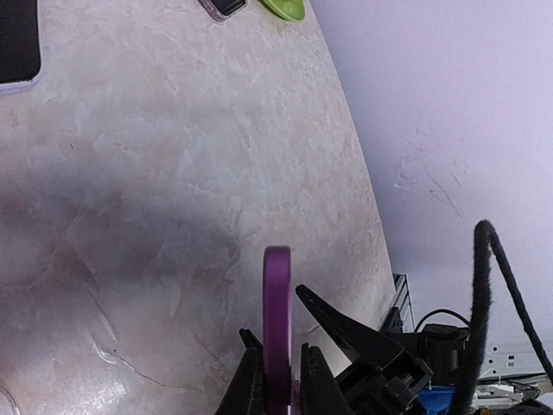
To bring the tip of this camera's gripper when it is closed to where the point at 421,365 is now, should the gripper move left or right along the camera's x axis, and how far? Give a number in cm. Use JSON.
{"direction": "right", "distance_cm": 8.5}

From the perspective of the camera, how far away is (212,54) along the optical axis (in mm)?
256

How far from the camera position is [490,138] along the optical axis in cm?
45.9

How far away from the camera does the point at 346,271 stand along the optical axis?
38.6cm

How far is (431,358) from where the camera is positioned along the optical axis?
0.36 meters

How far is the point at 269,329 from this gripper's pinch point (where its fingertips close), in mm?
23

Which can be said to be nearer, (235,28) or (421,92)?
(235,28)

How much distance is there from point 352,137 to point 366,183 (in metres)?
0.08

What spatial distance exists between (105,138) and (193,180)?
0.235 feet

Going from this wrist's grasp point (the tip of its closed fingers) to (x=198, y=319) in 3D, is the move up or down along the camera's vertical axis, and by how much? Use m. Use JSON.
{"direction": "down", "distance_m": 0.025}

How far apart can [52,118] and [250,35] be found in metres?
0.25

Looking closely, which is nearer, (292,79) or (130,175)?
(130,175)

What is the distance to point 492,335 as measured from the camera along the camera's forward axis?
0.52 meters

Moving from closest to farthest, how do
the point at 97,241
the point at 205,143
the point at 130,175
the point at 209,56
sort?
the point at 97,241 → the point at 130,175 → the point at 205,143 → the point at 209,56

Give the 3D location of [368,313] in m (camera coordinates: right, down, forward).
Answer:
(0.136, 0.157, 0.425)

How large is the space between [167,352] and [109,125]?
5.77 inches

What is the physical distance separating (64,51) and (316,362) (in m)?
0.21

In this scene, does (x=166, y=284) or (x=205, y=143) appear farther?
(x=205, y=143)

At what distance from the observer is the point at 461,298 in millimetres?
560

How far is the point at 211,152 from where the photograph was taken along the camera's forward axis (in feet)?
0.77

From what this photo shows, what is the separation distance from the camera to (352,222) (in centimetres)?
42.9

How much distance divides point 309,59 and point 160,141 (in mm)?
327

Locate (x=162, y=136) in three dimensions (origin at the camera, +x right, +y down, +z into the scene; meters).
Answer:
(-0.081, -0.050, 0.200)

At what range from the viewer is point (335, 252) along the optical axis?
37.1 centimetres

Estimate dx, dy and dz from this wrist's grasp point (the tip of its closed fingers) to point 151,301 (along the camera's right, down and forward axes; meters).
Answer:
(-0.078, 0.006, 0.076)

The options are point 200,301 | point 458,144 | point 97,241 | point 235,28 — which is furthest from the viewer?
point 458,144

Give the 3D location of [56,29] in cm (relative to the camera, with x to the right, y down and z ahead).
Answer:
(-14.3, -11.5, 13.7)
